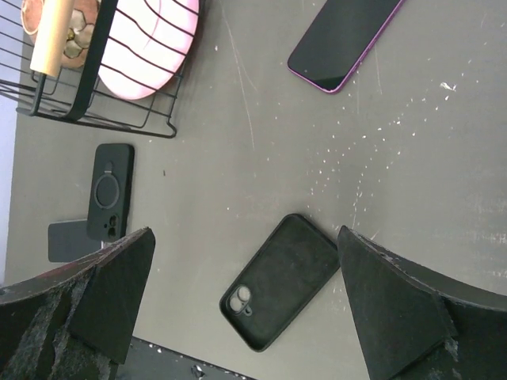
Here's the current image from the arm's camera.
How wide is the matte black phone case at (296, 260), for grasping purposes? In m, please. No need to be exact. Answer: 0.08m
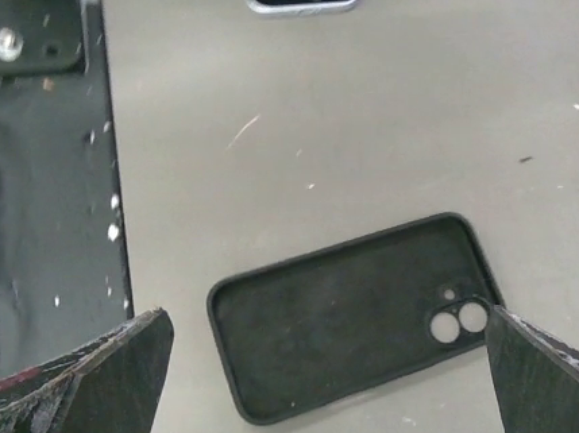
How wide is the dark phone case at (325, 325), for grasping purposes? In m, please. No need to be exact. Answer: 0.08m
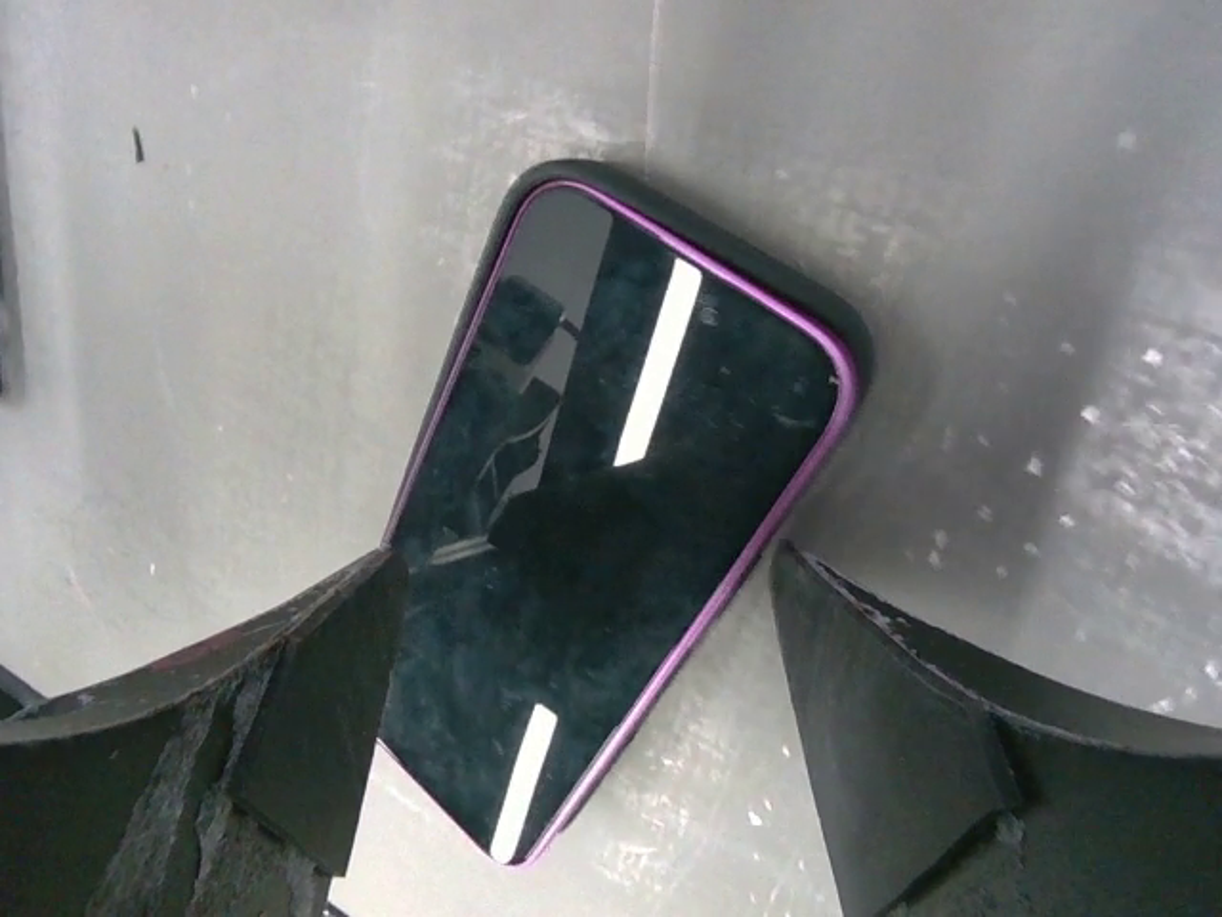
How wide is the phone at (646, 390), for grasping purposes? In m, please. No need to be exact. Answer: 0.07m
